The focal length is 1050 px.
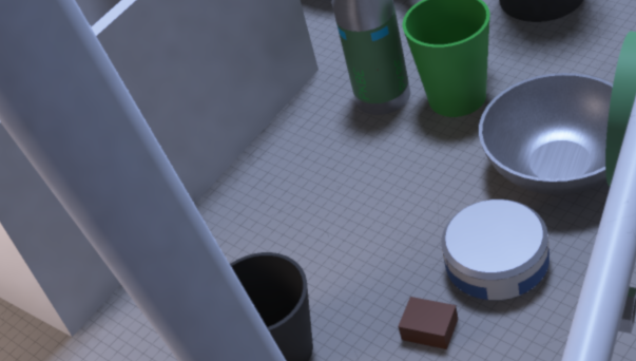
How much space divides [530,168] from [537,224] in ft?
0.324

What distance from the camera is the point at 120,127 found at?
0.360 m

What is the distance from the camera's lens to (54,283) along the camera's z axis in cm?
86.8

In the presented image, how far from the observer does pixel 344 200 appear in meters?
0.953

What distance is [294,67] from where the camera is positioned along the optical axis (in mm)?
1056

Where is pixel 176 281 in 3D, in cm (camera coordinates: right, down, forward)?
(-5.6, 4.0, 41.6)

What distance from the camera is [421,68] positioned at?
3.167ft

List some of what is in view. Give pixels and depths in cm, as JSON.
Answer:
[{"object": "block", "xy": [428, 322], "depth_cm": 81.5}, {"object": "bottle", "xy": [369, 34], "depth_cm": 95.4}, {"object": "bowl", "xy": [550, 133], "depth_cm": 95.1}, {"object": "cup", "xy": [453, 63], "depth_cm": 94.2}]

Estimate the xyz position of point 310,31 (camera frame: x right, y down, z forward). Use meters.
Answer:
(-0.008, -0.162, 1.142)

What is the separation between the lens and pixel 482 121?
91.7 cm

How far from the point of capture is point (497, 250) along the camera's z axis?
0.830m

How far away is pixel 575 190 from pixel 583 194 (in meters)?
0.037

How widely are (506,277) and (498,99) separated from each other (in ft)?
0.624

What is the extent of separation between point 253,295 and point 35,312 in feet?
0.708

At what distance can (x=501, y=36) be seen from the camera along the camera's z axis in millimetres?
1068
